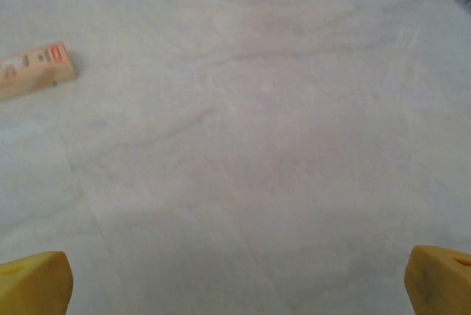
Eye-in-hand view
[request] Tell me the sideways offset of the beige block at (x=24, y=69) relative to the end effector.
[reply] left: 14.3 cm
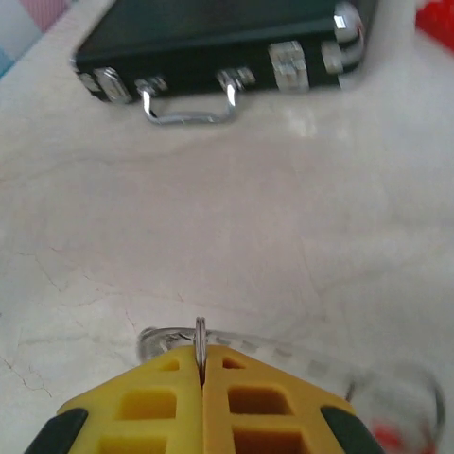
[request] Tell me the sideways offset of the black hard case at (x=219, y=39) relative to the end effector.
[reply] right: 1.7 cm
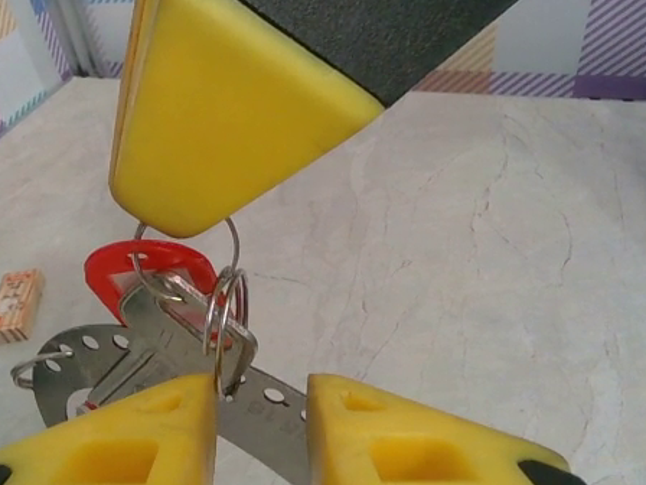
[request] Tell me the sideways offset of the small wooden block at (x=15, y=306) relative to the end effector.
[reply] left: 17.8 cm
